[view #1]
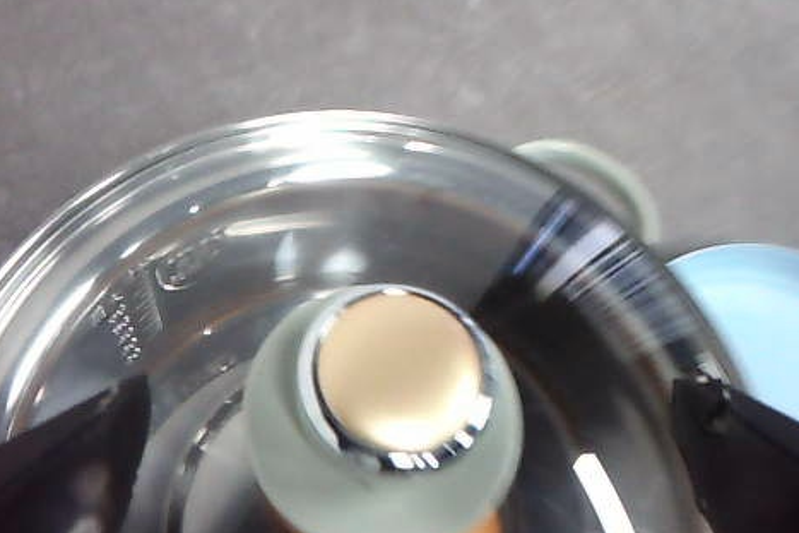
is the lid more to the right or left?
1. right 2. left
2.
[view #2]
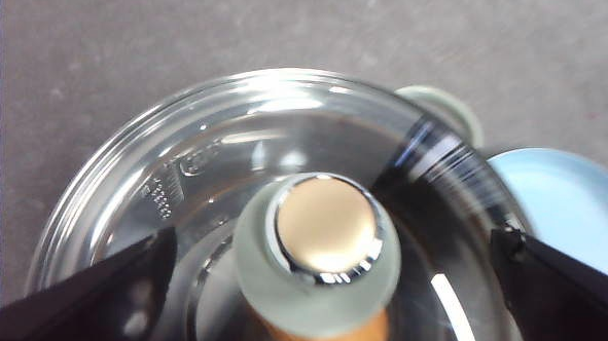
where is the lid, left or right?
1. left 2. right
1.
